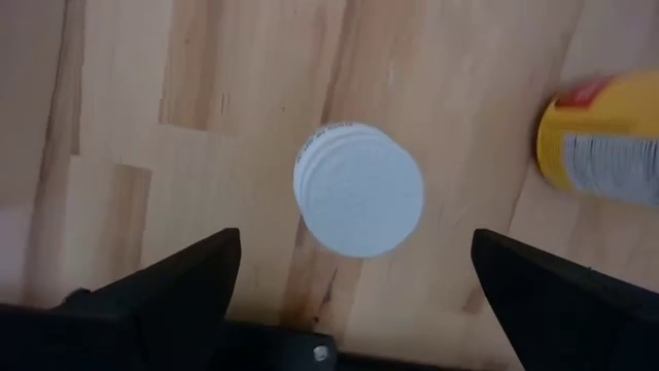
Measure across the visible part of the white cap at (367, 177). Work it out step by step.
Physical span: about 4.2 cm
Opposite edges: (312, 233), (399, 146)
Span in pixels = sqrt((399 - 312)^2 + (233 - 146)^2) = 123 px
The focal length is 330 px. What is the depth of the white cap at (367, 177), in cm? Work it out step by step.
Depth = focal length * physical span / span in pixels = 330 * 4.2 / 123 = 11.3 cm
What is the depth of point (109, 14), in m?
0.18
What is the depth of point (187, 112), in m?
0.19
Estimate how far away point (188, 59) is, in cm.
18.8
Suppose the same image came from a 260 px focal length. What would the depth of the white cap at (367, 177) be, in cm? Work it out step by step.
Depth = focal length * physical span / span in pixels = 260 * 4.2 / 123 = 8.9 cm
